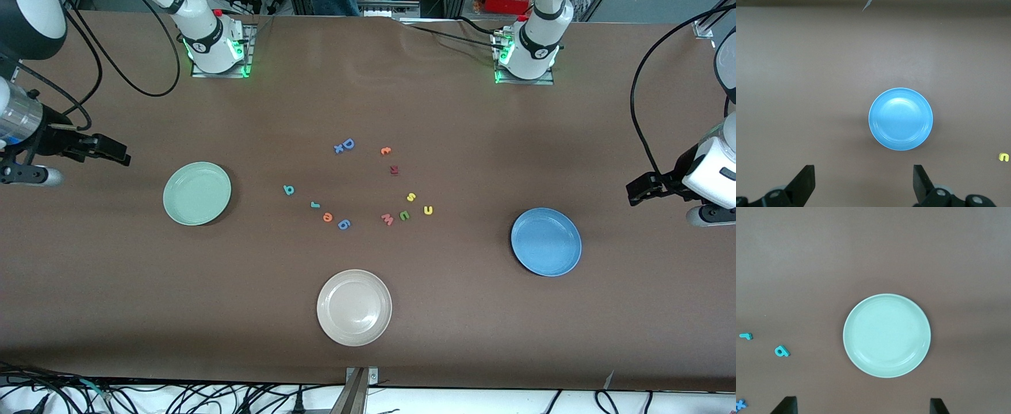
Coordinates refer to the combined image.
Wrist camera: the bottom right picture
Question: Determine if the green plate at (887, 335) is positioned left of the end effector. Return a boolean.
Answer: false

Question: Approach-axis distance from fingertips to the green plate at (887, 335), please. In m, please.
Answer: The green plate at (887, 335) is 0.366 meters ahead.

